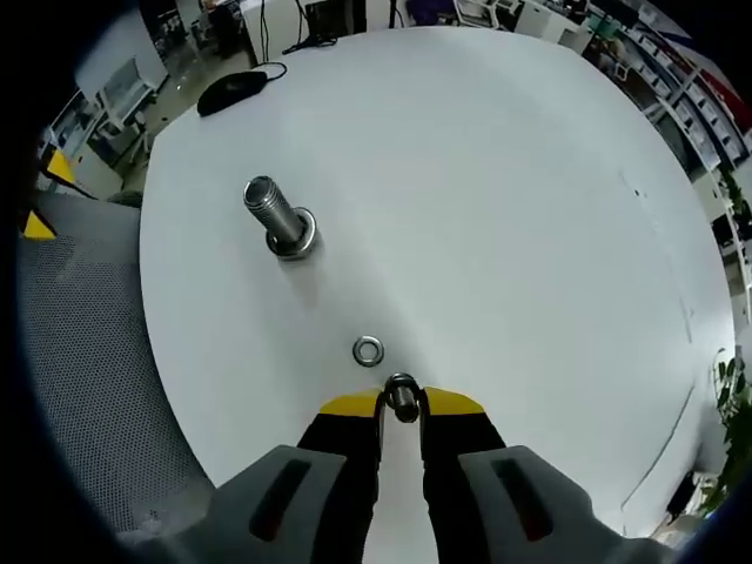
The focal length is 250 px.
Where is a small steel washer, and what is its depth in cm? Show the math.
Position in the image: (367, 340)
Opposite edges: (368, 336), (368, 367)
Size in pixels = 367 − 336 = 31 px
Physical size ≈ 2.0 cm
Distance from the camera = focal length × physical size / size in pixels = 250 × 2.0 / 31 = 16.1 cm
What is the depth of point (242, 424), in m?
0.134
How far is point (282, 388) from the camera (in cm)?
14.3
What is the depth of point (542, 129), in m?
0.211
